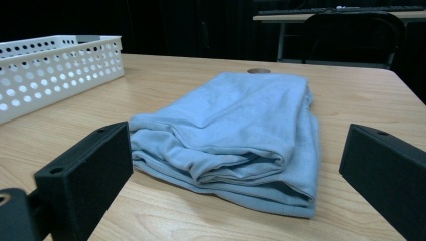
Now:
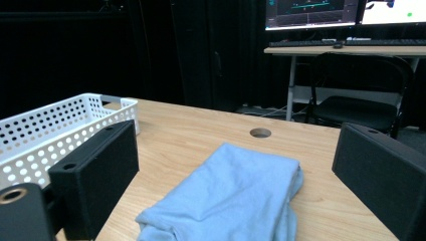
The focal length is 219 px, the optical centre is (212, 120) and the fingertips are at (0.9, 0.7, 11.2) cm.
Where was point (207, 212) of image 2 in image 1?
[210, 118]
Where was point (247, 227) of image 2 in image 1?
[263, 120]
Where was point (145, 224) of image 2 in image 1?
[135, 131]
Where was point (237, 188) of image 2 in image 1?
[244, 95]
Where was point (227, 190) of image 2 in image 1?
[232, 98]
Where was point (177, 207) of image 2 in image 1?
[174, 114]
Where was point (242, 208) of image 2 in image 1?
[253, 108]
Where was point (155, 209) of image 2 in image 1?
[147, 115]
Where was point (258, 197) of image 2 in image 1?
[272, 95]
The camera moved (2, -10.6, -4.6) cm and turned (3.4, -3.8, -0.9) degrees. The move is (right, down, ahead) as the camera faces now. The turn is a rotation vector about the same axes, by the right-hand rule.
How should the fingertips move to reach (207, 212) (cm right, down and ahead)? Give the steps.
In image 1: (210, 118)
Lens distortion: small
Corrected for the turn = (210, 118) rotated by (-3.4, 3.8, 0.9) degrees = (224, 131)
Parallax in y = 131 - 212 = -81 px
Pixels from centre = 131 - 120 = 11 px
Depth = (focal length * move down - pixels from centre * move ahead) / parallax = (219 * (-10.6) - 11 * (-4.6)) / (-81) = (-2321.4 - (-50.6)) / (-81) = -2270.8 / (-81) = 28.0 cm
Right of the camera = (x - centre x) * depth / focal length = (207 - 212) * 28.0 / 219 = -0.6 cm
Down from the camera = (y - centre y) * depth / focal length = (212 - 120) * 28.0 / 219 = 11.8 cm
Offset = (right, down, depth) - fingertips = (-0.6, 11.8, 28.0) - (0.9, 0.7, 11.2) = (-1.5, 11.1, 16.8) cm
Would closing now pinch that exact spot? no
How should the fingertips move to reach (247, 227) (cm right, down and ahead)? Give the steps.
In image 1: (263, 120)
Lens distortion: small
Corrected for the turn = (263, 120) rotated by (-3.4, 3.8, 0.9) degrees = (279, 134)
Parallax in y = 134 - 227 = -93 px
Pixels from centre = 134 - 120 = 14 px
Depth = (focal length * move down - pixels from centre * move ahead) / parallax = (219 * (-10.6) - 14 * (-4.6)) / (-93) = (-2321.4 - (-64.4)) / (-93) = -2257 / (-93) = 24.3 cm
Right of the camera = (x - centre x) * depth / focal length = (247 - 212) * 24.3 / 219 = 3.9 cm
Down from the camera = (y - centre y) * depth / focal length = (227 - 120) * 24.3 / 219 = 11.9 cm
Offset = (right, down, depth) - fingertips = (3.9, 11.9, 24.3) - (0.9, 0.7, 11.2) = (3.0, 11.2, 13.1) cm
Would closing now pinch that exact spot? no
